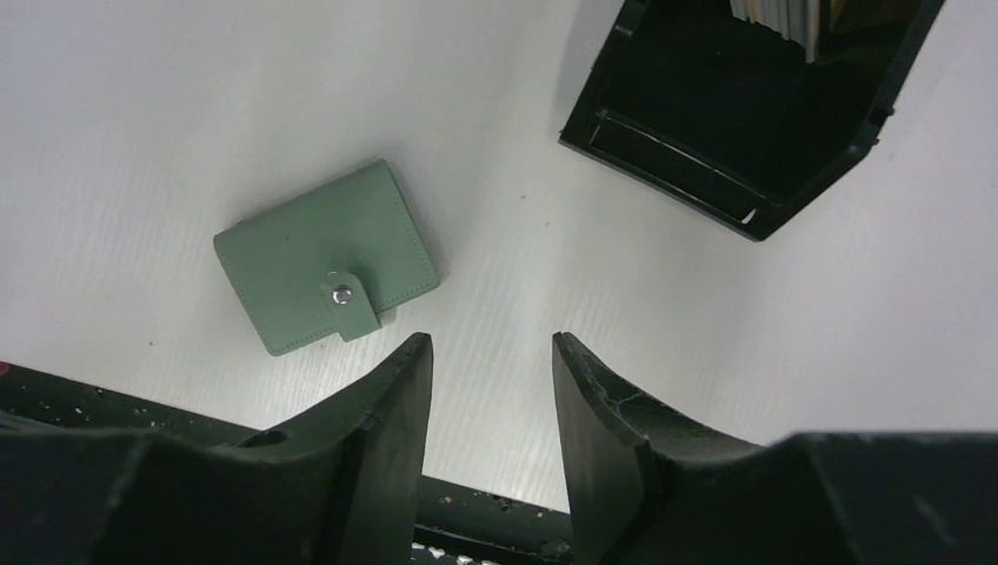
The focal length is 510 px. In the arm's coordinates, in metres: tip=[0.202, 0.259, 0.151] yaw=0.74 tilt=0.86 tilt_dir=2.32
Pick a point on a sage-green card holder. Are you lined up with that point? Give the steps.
Sage-green card holder: pixel (324, 259)
Where the gripper would land if it went straight down: (495, 306)
Error right in the picture: about -0.093 m
Error up in the picture: about 0.026 m
Picture right, in the arm's axes = (cos(yaw), sin(yaw)) = (cos(0.74), sin(0.74)) = (0.738, 0.674)
Picture up, in the arm's axes = (-sin(yaw), cos(yaw)) = (-0.674, 0.738)
Move = error right * picture right + error up * picture up = -0.093 * (0.738, 0.674) + 0.026 * (-0.674, 0.738) = (-0.086, -0.043) m
New position = tip + move = (0.202, 0.259) + (-0.086, -0.043) = (0.116, 0.216) m
Distance to move = sqrt((-0.086)^2 + (-0.043)^2) = 0.096 m
Lined up (within 0.02 m)? 0.096 >= 0.02, so no
